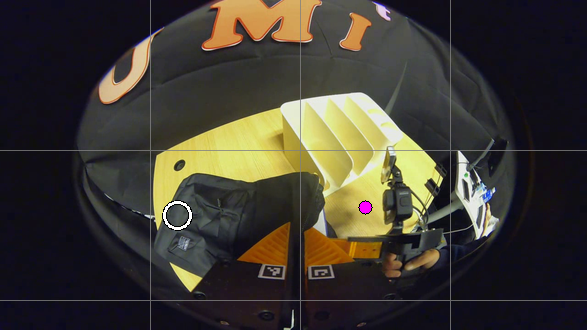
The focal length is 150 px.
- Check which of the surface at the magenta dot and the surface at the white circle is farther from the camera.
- the surface at the magenta dot
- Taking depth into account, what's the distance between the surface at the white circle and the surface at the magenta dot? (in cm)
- approximately 51.2 cm
